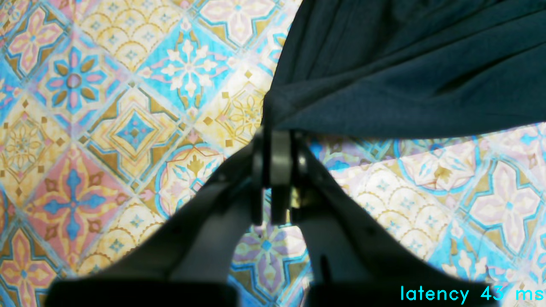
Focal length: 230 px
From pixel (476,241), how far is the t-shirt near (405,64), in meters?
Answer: The direct distance between pixel (476,241) and the t-shirt near (405,64) works out to 0.186 m.
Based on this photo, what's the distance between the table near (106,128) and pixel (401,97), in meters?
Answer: distance from the table near (106,128) to pixel (401,97) is roughly 0.302 m
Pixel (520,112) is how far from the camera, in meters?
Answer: The camera sees pixel (520,112) at a depth of 0.225 m.
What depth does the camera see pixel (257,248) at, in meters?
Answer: Pixel (257,248) sits 0.223 m from the camera.
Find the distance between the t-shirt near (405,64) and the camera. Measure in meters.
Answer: The t-shirt near (405,64) lies at roughly 0.221 m from the camera.
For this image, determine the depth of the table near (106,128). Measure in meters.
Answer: Along the camera's viewing axis, the table near (106,128) is 0.243 m out.
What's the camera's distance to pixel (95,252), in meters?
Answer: The distance from the camera to pixel (95,252) comes out to 0.223 m.
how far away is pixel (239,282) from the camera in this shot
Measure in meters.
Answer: The z-distance from the camera to pixel (239,282) is 0.218 m.
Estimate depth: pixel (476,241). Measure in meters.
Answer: The distance from the camera to pixel (476,241) comes out to 0.224 m.
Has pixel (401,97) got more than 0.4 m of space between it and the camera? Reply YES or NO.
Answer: NO
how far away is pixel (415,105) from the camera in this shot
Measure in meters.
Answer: In this image, the depth of pixel (415,105) is roughly 0.222 m.
